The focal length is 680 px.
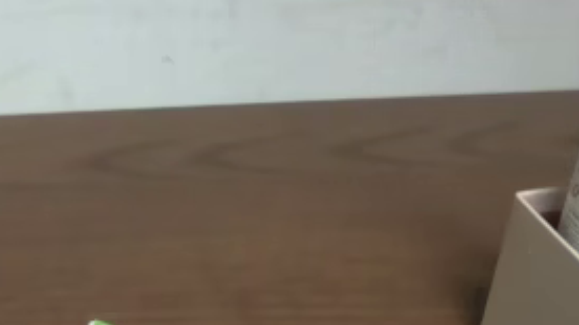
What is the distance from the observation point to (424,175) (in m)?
0.517

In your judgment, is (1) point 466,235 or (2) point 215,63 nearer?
(1) point 466,235

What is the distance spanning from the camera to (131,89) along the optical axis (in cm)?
59.1

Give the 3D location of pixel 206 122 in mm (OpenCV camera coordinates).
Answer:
(-72, -33, 585)

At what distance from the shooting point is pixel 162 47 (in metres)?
0.580

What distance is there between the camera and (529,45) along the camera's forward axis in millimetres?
649

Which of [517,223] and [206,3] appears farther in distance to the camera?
[206,3]

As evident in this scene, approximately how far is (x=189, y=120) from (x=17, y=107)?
0.150 metres

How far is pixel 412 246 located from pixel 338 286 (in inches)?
2.57

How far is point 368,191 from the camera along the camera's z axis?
0.491 meters

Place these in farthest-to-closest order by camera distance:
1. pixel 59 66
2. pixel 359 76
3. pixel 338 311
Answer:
pixel 359 76, pixel 59 66, pixel 338 311

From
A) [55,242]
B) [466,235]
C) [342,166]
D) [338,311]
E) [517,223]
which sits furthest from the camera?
[342,166]

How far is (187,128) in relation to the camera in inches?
22.46

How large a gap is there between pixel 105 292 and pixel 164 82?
10.30 inches

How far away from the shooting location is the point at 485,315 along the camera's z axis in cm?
34.2

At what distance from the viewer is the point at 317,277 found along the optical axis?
15.72 inches

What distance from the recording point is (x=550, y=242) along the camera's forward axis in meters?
0.283

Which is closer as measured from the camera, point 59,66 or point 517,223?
point 517,223

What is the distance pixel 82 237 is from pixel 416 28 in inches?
13.80

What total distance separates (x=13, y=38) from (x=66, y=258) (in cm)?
23.7

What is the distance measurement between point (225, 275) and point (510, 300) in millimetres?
161

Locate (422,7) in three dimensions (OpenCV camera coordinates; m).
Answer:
(0.112, -0.131, 0.611)

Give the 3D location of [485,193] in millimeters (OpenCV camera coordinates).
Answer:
(138, 23, 496)
